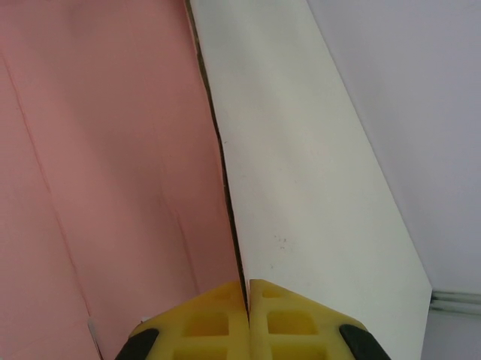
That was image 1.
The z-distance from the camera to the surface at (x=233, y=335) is 0.06m.
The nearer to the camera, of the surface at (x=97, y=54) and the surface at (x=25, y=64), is the surface at (x=25, y=64).
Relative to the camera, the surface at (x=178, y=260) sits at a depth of 0.20m.
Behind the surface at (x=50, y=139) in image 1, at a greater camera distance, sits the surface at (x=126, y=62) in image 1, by 0.04m.
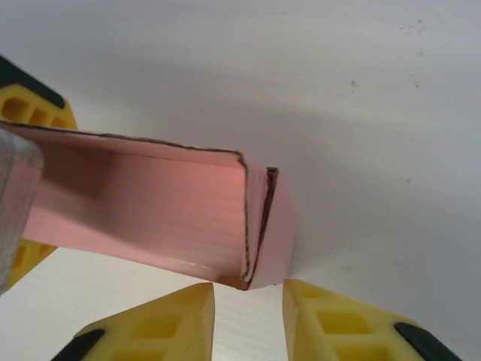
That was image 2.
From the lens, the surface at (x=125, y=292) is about 0.21m away.
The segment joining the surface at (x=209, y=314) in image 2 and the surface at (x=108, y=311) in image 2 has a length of 0.15m.
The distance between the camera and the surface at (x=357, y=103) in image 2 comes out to 0.21m.
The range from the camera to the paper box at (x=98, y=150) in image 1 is 0.17m.
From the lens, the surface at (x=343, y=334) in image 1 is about 0.06m away.
